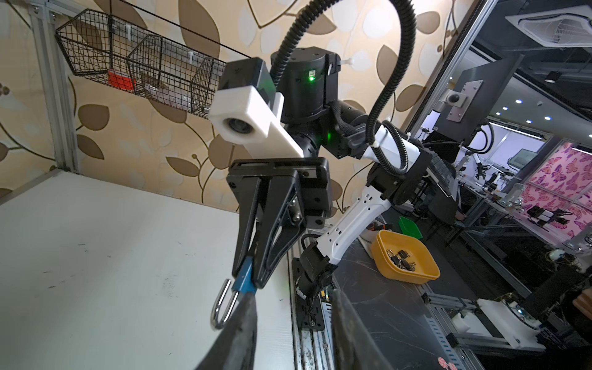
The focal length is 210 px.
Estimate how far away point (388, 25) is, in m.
0.57
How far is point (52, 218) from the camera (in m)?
0.49
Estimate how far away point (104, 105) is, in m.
0.61
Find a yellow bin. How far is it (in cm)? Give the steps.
Pixel: (391, 240)
Opposite edges: (371, 249), (438, 268)
Size in the image = sqrt((438 - 371)**2 + (268 - 249)**2) = 70 px
Actual size ~ 25.7 cm
Depth = focal length * actual size / size in the image = 210 * 25.7 / 70 = 77.1 cm
